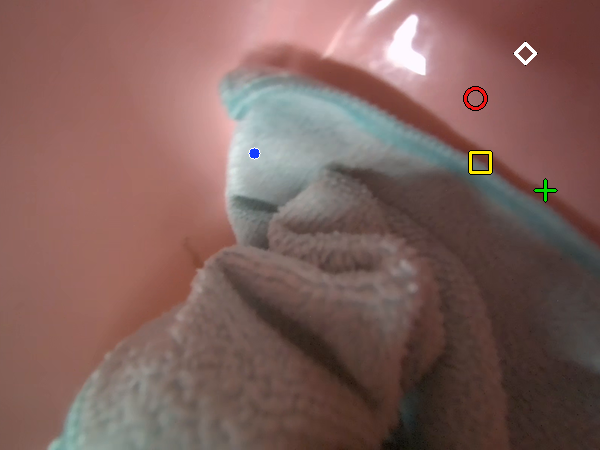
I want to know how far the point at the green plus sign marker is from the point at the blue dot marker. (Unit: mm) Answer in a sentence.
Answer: The segment joining the point at the green plus sign marker and the point at the blue dot marker has a length of 89mm.
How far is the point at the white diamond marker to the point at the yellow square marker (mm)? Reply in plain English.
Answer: Straight-line distance, the point at the white diamond marker to the point at the yellow square marker: 32mm.
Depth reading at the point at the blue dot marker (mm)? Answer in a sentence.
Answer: From the viewpoint of this photo, the point at the blue dot marker is 83mm away.
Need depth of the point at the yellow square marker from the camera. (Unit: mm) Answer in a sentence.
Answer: The depth of the point at the yellow square marker is 80mm.
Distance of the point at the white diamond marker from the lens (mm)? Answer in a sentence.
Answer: The distance from the camera to the point at the white diamond marker comes out to 78mm.
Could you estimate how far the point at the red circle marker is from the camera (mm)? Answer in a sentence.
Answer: From where the picture was taken, the point at the red circle marker is about 80mm away.
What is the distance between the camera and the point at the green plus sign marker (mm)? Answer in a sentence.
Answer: The point at the green plus sign marker appears at a camera distance of 79mm.
